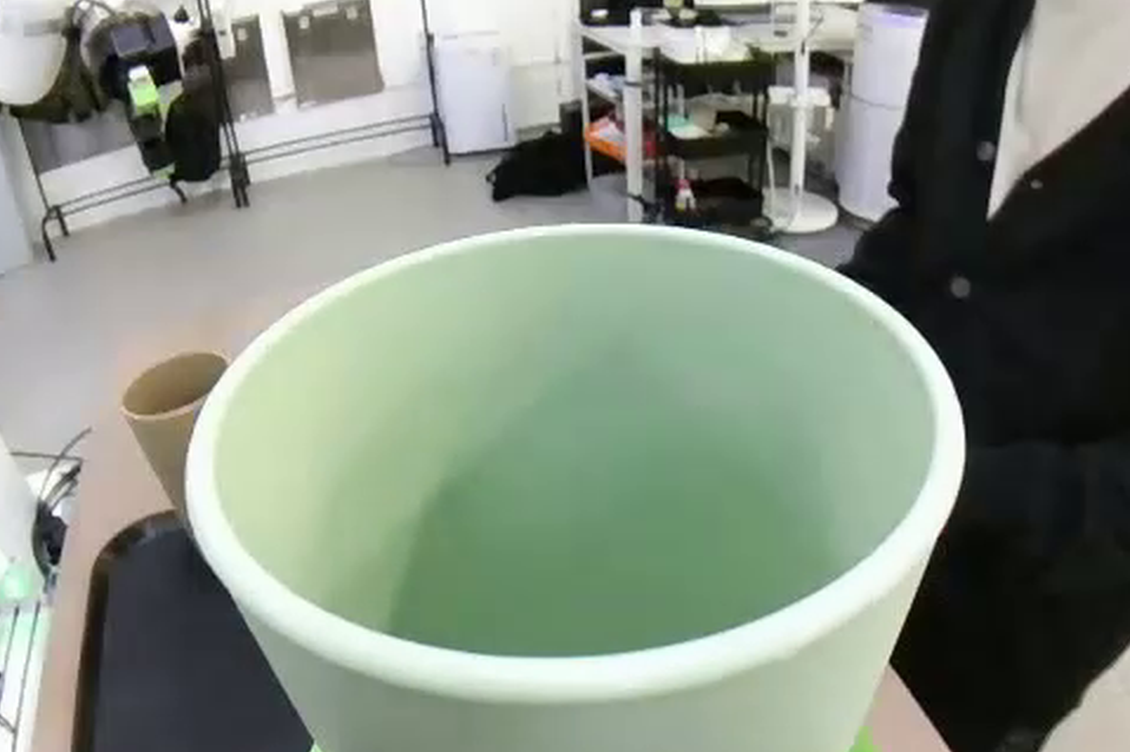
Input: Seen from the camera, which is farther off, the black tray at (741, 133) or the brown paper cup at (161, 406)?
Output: black tray
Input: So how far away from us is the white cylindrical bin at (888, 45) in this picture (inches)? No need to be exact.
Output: 101
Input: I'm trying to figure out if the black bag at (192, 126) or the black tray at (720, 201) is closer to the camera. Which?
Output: black tray
